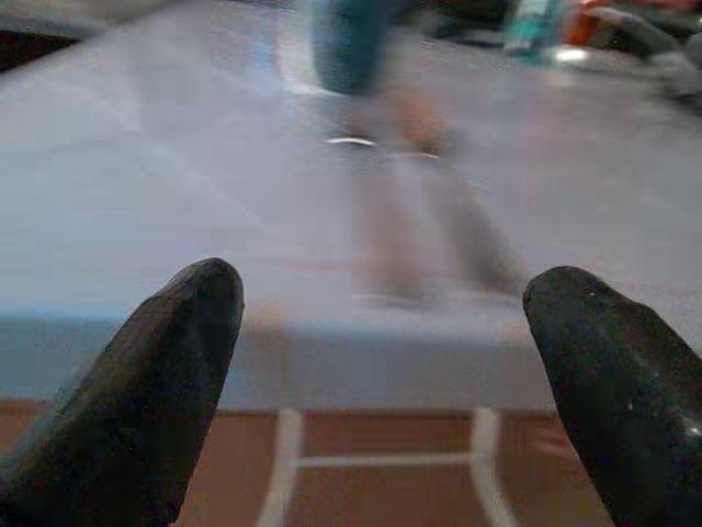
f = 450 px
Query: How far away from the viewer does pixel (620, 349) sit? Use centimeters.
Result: 6.8 centimeters.
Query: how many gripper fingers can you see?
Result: two of them
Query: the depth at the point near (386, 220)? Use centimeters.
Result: Somewhere near 19.2 centimeters.
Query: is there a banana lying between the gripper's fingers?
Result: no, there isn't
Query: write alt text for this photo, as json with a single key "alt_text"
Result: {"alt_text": "a motion-blurred view of a pale tabletop with smeared objects on it, seen between two dark gripper fingers"}
